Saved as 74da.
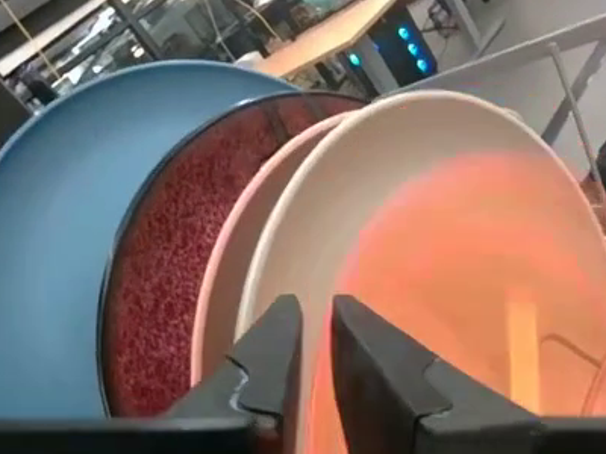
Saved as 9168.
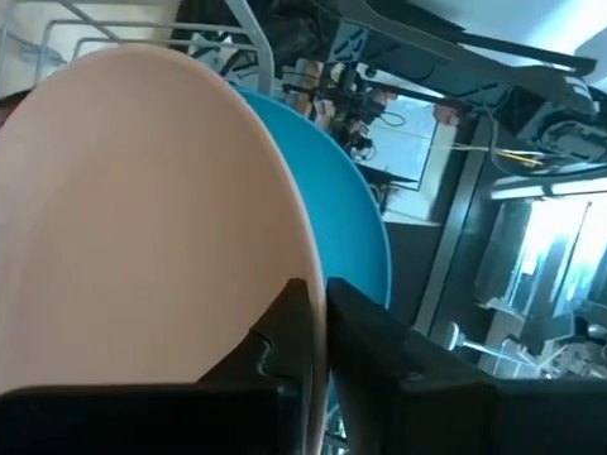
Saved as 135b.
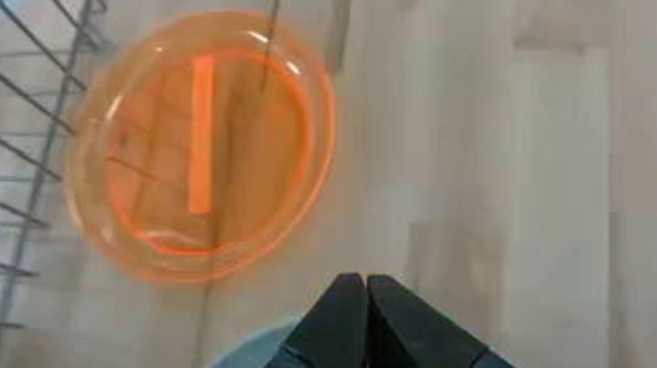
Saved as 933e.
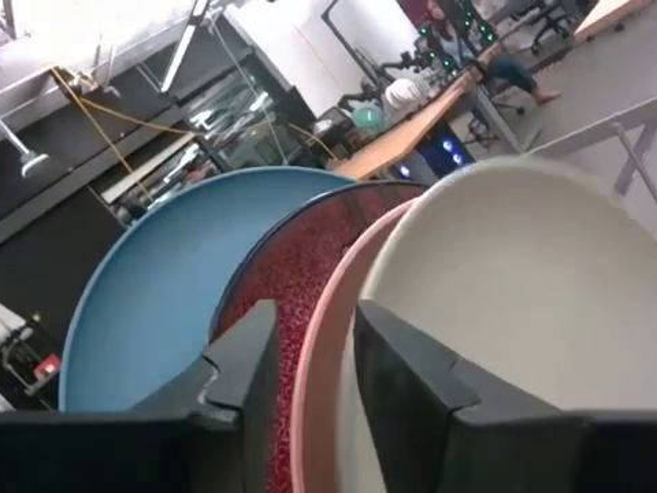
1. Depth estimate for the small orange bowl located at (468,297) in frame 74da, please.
about 6.5 inches
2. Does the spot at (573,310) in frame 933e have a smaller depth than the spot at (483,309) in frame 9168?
yep
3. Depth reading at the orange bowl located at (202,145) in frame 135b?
about 12.8 inches
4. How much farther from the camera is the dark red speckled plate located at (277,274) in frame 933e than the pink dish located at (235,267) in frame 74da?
1.5 inches
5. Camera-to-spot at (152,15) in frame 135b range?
about 14.3 inches
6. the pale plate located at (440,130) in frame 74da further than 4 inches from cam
yep
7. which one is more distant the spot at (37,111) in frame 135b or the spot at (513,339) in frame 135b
the spot at (37,111) in frame 135b
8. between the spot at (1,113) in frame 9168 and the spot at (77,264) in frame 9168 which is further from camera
the spot at (1,113) in frame 9168
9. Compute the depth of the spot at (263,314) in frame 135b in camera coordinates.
about 11.3 inches
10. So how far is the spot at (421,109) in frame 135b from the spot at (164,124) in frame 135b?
about 5.8 inches
